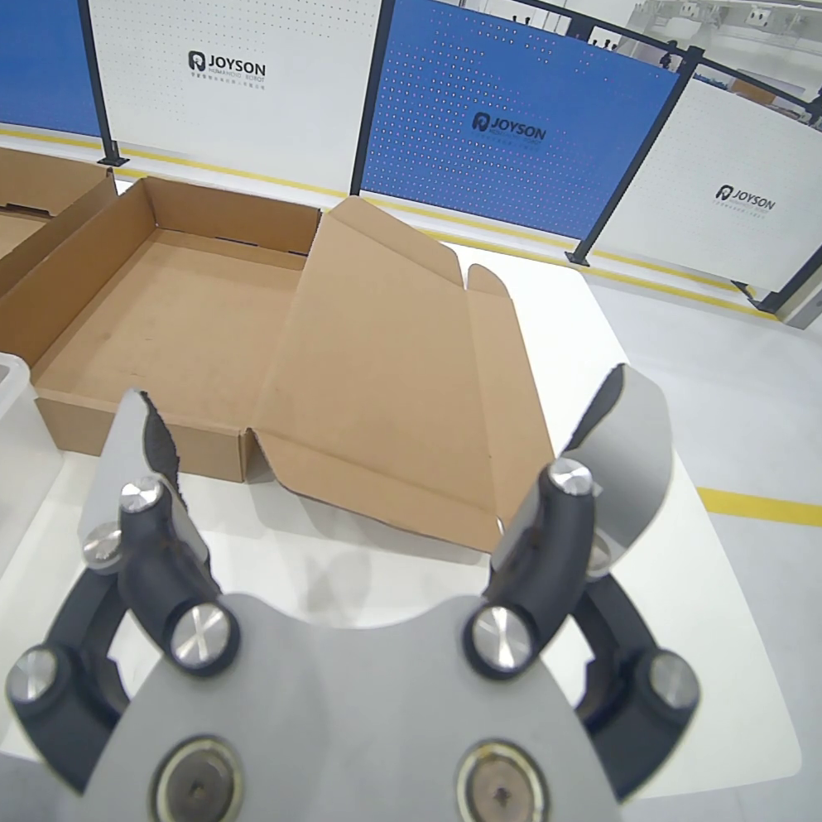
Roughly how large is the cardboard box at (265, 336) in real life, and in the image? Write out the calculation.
Real span ≈ 48.1 cm
Edge pixels: (24, 278), (538, 402)
Span in pixels = √((538 - 24)² + (402 - 278)²) = 529 px
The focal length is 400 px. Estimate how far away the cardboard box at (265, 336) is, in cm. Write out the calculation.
Distance = focal length × real span / span in pixels = 400 × 48.1 / 529 = 36.4 cm
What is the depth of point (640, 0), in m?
2.11
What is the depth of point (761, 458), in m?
1.49
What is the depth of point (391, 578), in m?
0.27
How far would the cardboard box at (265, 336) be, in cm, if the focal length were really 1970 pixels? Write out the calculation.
Distance = focal length × real span / span in pixels = 1970 × 48.1 / 529 = 179.1 cm
